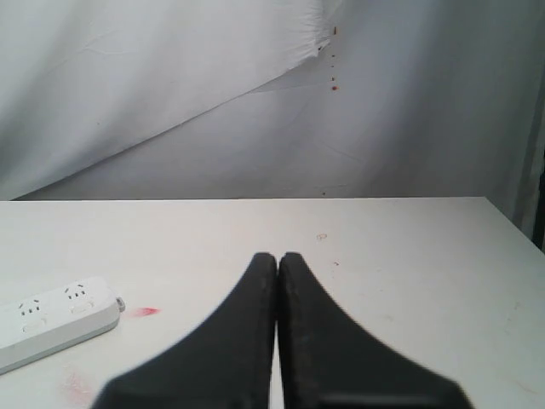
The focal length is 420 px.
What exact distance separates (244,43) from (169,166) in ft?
1.031

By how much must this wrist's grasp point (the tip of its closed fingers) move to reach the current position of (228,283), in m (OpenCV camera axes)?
(-0.052, 0.080, 0.373)

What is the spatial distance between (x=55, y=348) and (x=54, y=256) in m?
0.191

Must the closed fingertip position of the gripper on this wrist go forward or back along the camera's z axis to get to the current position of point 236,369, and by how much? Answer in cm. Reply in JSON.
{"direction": "back", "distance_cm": 5.9}

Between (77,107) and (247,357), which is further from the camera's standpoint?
(77,107)

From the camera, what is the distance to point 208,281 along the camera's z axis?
0.496 metres

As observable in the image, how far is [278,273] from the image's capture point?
0.102m

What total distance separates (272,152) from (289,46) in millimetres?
226

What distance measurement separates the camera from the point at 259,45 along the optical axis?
2.736ft

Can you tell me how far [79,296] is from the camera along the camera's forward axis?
1.424 feet

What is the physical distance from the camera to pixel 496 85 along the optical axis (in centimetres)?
88.0

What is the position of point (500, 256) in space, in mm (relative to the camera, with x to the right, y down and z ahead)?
(292, 89, 542)

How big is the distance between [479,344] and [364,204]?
30.5 cm

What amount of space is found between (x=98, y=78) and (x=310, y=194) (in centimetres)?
51.2

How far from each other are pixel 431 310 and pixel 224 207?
0.353 metres

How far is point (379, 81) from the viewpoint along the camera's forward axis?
0.869 m

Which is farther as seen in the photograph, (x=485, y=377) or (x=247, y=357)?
(x=485, y=377)

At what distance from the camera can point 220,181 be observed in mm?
955

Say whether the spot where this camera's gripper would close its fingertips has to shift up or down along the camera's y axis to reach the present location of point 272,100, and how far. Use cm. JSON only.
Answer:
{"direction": "up", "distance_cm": 21.4}

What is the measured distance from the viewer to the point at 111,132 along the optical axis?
0.903 metres

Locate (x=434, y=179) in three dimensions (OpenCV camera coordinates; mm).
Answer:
(369, -17, 958)

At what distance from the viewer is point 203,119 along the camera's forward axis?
89.6cm

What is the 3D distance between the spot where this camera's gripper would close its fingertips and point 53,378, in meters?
0.345

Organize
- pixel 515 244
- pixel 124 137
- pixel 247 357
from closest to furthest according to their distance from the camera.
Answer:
1. pixel 247 357
2. pixel 515 244
3. pixel 124 137

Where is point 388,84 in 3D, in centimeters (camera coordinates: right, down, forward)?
(24.1, -21.1, 87.1)

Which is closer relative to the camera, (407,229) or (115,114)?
(407,229)

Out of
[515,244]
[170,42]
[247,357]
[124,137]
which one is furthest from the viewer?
[124,137]
